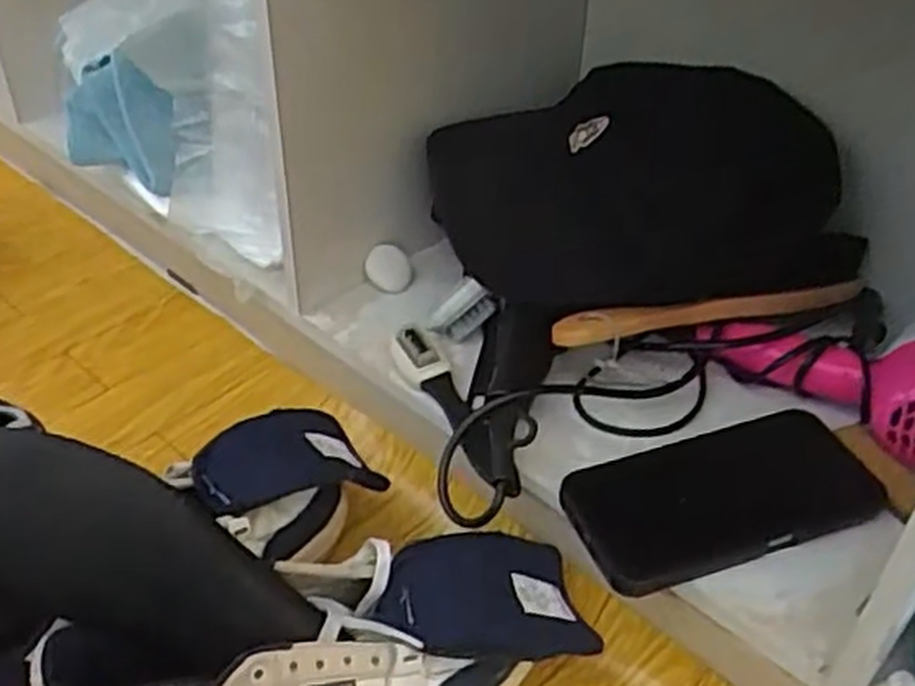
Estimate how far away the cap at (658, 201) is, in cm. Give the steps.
Edges: (432, 198), (840, 171)
Actual size: about 26.7 cm
Size in the image = sqrt((840 - 432)^2 + (198 - 171)^2) = 409 px
Focal length: about 930 px
Depth = focal length * actual size / size in the image = 930 * 26.7 / 409 = 60.7 cm
